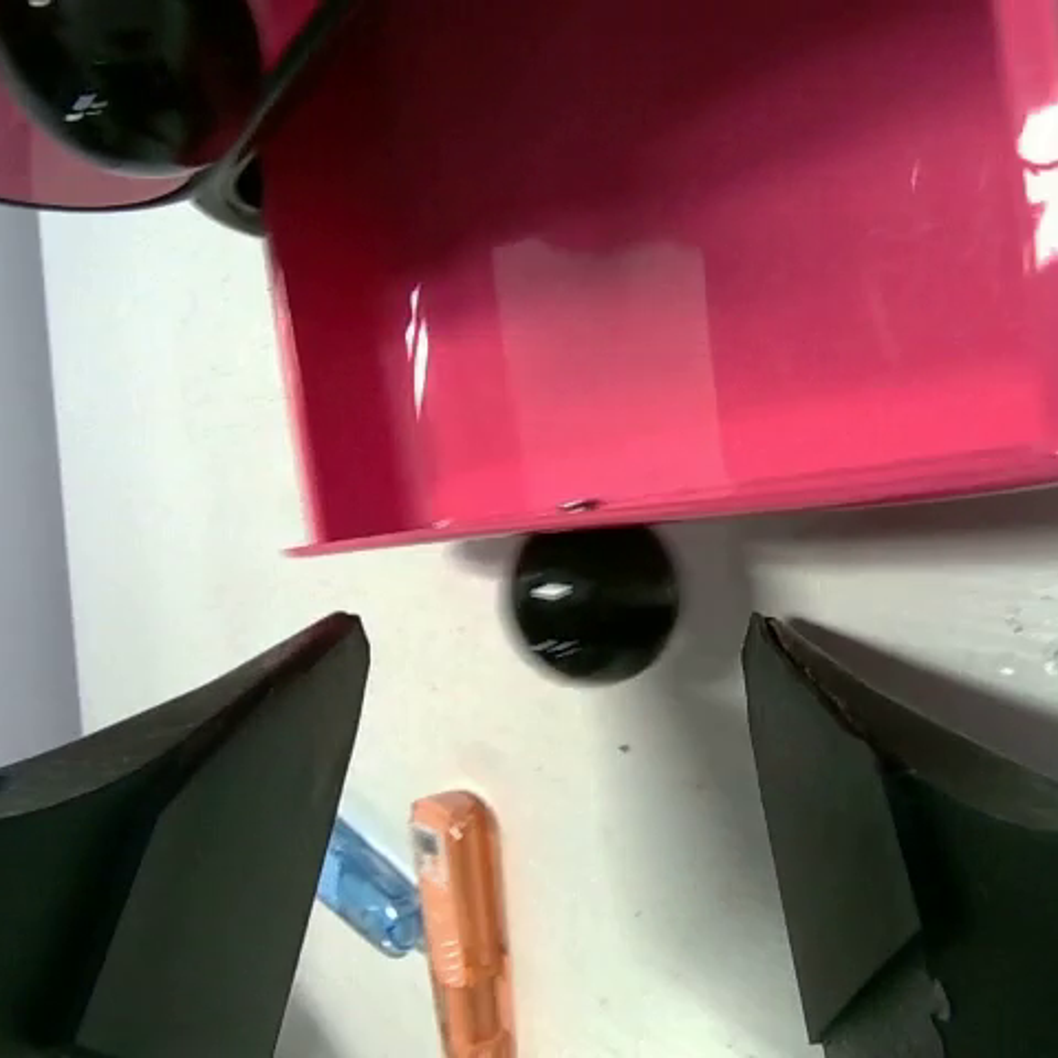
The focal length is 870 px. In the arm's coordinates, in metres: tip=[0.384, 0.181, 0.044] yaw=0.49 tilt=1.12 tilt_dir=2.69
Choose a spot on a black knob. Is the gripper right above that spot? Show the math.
Black knob: at (594, 589)
Going straight down, the gripper lands at: (554, 638)
Gap right in the image ~ 0.011 m
Gap up in the image ~ 0.009 m
Image right, in the arm's axes = (cos(yaw), sin(yaw)) = (cos(0.49), sin(0.49)) = (0.882, 0.471)
Image up, in the arm's axes = (-sin(yaw), cos(yaw)) = (-0.471, 0.882)
Move = gap right * image right + gap up * image up = 0.011 * (0.882, 0.471) + 0.009 * (-0.471, 0.882) = (0.005, 0.013) m
Goal = tip + move = (0.384, 0.181) + (0.005, 0.013) = (0.389, 0.194) m
Length of the move = sqrt(0.005**2 + 0.013**2) = 0.014 m
Lined up (within 0.02 m)? 0.014 < 0.02, so yes
